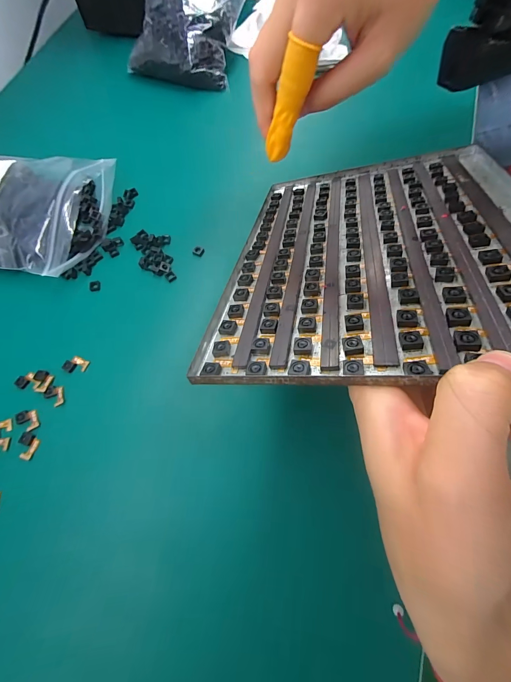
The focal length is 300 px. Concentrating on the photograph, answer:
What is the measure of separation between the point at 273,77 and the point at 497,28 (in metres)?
0.15

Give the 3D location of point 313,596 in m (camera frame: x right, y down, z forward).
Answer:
(0.053, 0.231, 0.276)

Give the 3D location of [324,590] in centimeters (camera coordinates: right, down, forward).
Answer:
(6.4, 23.2, 28.3)

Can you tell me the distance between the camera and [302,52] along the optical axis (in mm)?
160

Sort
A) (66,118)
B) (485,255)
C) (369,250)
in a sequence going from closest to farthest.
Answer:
(485,255) → (369,250) → (66,118)

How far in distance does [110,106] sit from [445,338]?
489 millimetres

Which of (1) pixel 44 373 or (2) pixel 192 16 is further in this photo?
(2) pixel 192 16

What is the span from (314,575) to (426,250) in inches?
12.06

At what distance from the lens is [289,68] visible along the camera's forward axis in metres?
0.17

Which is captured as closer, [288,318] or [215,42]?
[288,318]

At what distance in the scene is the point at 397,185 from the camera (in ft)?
0.83

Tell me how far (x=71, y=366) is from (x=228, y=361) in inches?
6.77

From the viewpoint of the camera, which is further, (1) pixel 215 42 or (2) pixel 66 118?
(2) pixel 66 118

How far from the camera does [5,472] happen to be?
9.10 inches

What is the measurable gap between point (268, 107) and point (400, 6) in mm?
80

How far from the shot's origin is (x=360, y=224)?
0.22 metres

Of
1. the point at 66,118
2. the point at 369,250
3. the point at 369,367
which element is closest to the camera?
the point at 369,367

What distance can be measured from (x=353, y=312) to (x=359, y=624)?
0.28 m

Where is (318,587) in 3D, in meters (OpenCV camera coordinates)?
(0.059, 0.231, 0.285)

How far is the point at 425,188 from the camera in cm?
23.4

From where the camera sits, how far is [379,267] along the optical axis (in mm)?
182

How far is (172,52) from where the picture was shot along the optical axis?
0.36 m

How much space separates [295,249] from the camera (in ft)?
0.72
